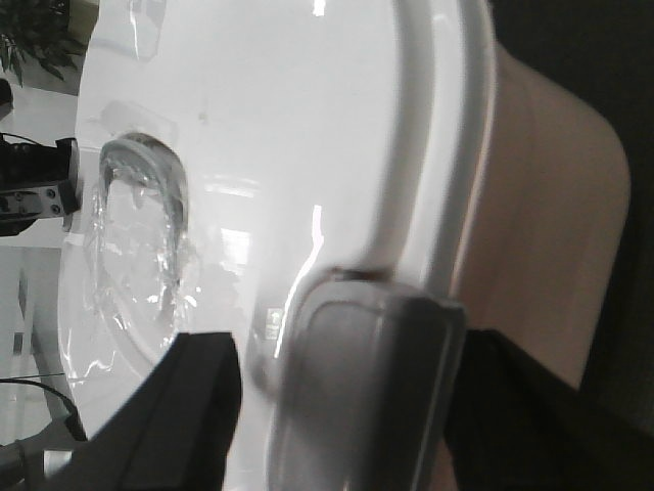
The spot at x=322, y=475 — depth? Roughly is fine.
0.11 m

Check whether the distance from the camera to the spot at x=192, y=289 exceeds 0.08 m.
yep

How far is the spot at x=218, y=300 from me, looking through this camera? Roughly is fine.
0.16 m

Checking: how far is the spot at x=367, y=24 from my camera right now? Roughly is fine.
0.10 m

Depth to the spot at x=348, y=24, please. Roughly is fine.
0.11 m

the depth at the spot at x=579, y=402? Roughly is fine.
0.08 m

